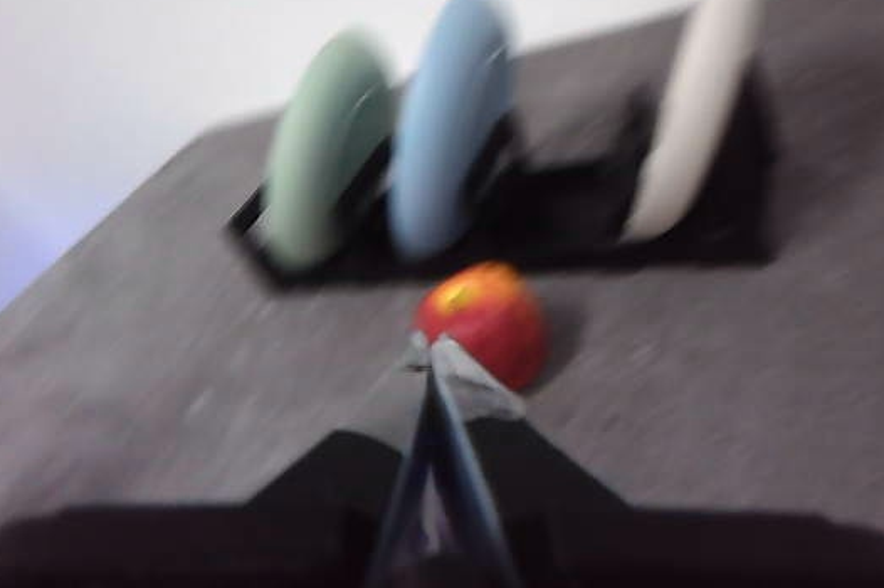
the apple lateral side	right
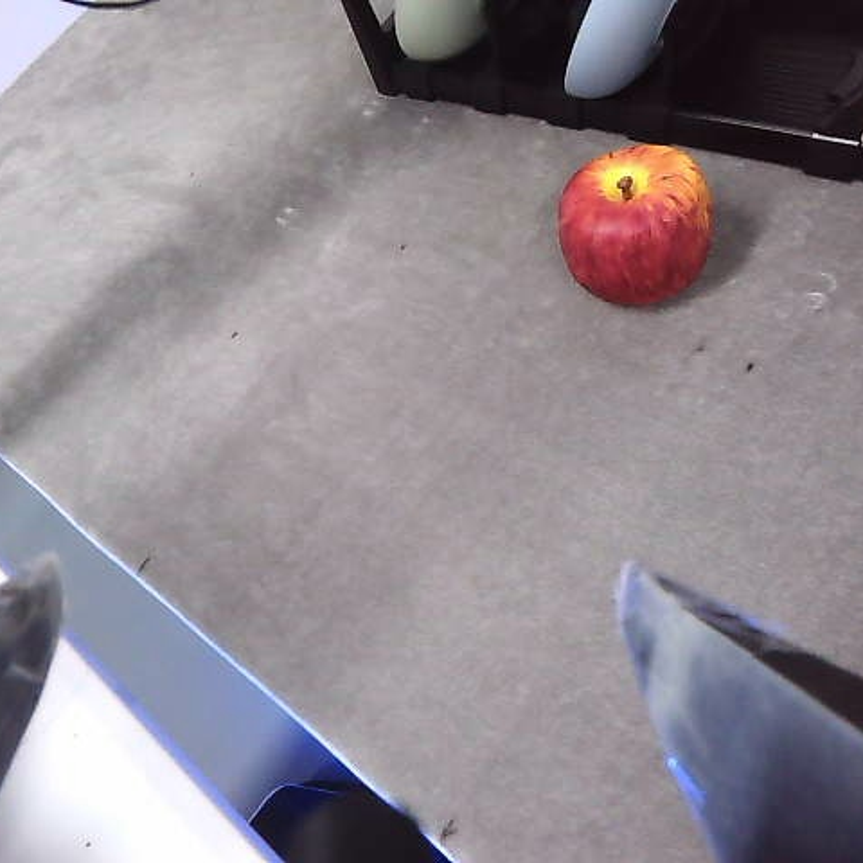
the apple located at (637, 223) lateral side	right
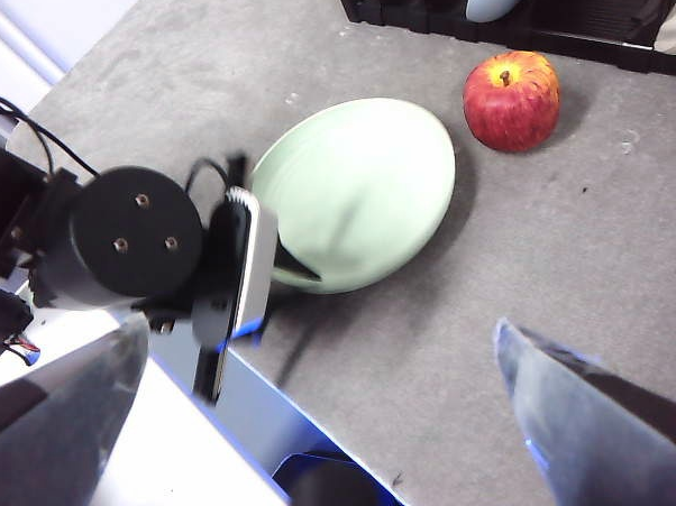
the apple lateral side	right
